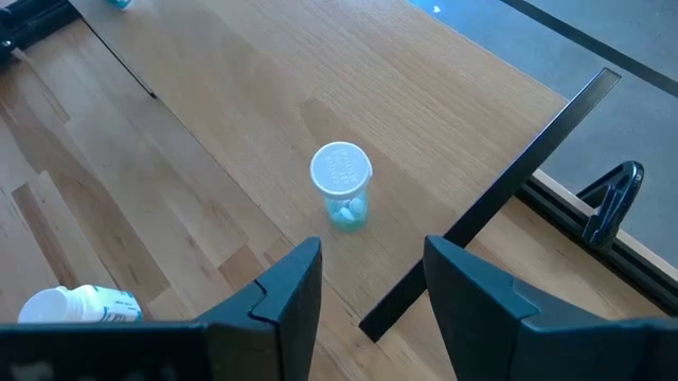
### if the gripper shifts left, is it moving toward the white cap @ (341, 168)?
Yes.

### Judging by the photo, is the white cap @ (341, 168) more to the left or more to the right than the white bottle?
right

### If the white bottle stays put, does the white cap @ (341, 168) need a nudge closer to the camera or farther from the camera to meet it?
farther

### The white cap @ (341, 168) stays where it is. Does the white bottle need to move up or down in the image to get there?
up

